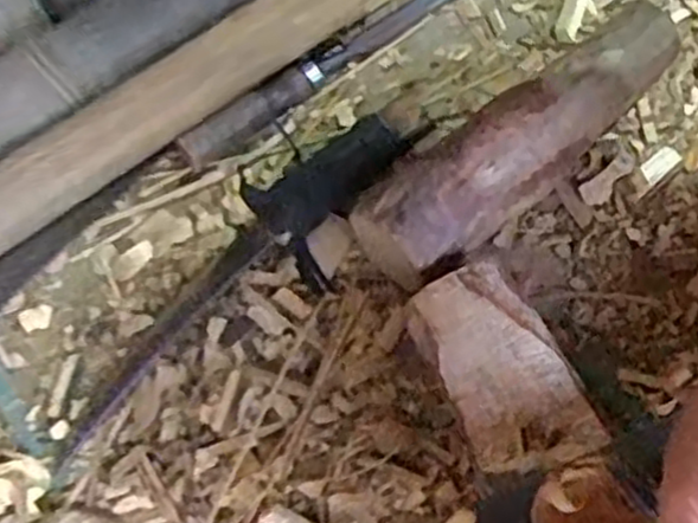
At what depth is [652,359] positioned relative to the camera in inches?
19.76

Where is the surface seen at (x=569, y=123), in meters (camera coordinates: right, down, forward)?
(0.137, -0.086, 0.529)

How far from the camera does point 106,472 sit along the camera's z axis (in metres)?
0.55

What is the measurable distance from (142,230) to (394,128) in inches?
6.92

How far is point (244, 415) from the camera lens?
1.770ft

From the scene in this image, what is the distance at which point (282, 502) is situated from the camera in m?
0.52

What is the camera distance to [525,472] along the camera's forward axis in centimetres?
44.3

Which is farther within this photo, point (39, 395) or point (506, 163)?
point (39, 395)

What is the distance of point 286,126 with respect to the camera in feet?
2.05

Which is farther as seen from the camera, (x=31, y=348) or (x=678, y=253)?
(x=31, y=348)

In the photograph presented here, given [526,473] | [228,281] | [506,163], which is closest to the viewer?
[526,473]

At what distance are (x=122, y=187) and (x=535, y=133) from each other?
0.895 feet

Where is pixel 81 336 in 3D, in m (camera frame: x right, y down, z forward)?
(-0.156, 0.046, 0.587)

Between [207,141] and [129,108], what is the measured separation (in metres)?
0.05

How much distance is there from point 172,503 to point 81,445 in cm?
6.6

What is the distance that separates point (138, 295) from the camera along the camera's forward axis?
59.3 centimetres

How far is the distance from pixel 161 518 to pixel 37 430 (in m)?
0.10

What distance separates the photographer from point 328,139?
24.46 inches

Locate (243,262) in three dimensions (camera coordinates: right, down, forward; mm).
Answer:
(-61, 1, 575)

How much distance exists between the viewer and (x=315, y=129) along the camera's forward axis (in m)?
0.63

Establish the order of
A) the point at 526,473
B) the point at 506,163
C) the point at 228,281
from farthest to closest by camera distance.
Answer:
the point at 228,281, the point at 506,163, the point at 526,473

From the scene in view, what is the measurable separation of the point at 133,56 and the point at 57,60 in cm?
4.5

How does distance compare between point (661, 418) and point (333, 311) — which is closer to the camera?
point (661, 418)
